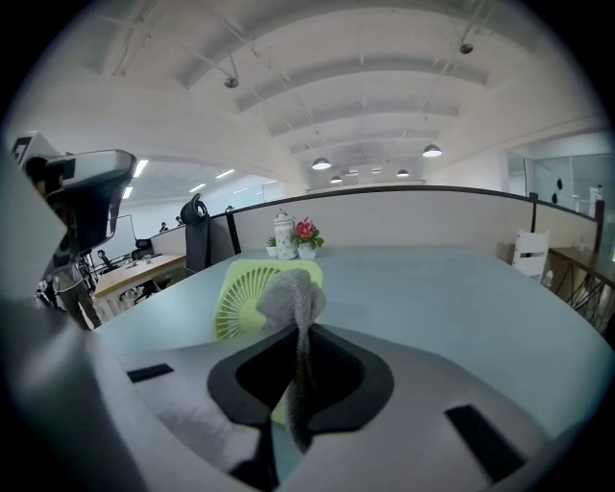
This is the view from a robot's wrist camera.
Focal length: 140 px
Point (179, 299) and point (308, 145): which one is nearer to the camera?
Point (179, 299)

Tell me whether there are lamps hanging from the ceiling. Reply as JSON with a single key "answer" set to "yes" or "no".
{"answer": "yes"}

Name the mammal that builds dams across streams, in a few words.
The beaver

I need to know which of the cloth located at (293, 299) and point (183, 167) is farther from the camera.
Point (183, 167)

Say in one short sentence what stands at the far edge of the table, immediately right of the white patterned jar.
It is a small potted plant with red or pink flowers.

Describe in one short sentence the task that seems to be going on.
A gripper seems to be moving a grey cloth into or out of a green basket on a table.

